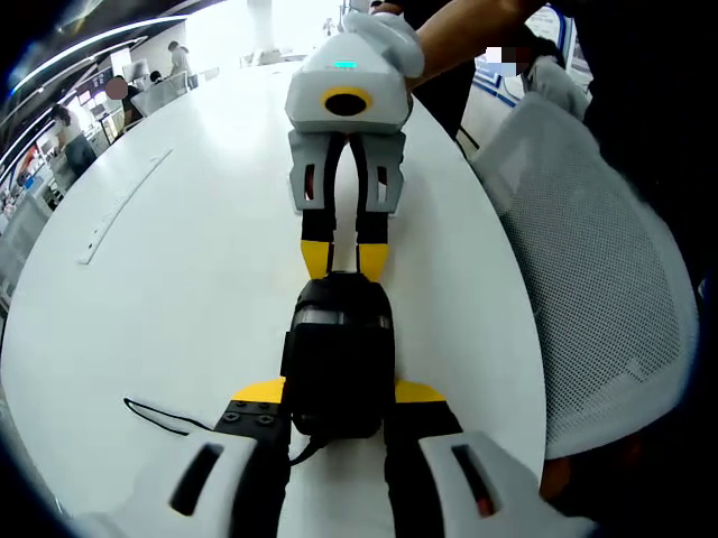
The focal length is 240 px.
I'd like the distance from the camera to the surface at (x=456, y=233). A rough figure will do.
237 mm from the camera.
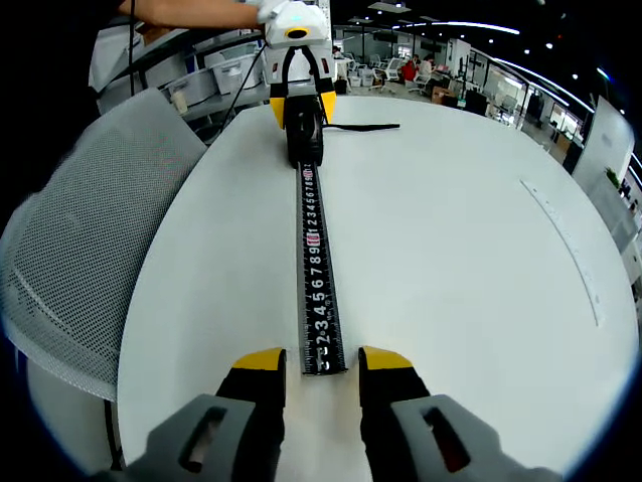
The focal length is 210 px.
I'd like the distance from the camera to the surface at (x=289, y=428). A rough figure will do.
91 mm from the camera.
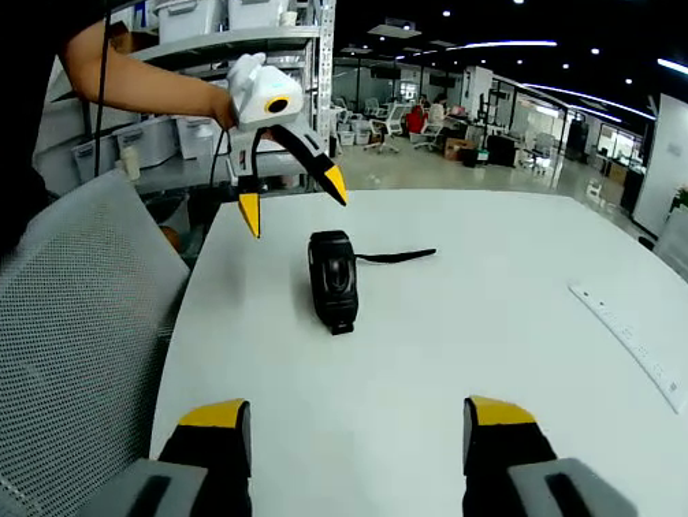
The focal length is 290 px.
I'd like the distance from the camera to the surface at (x=540, y=322). A rough figure will do.
306 mm from the camera.
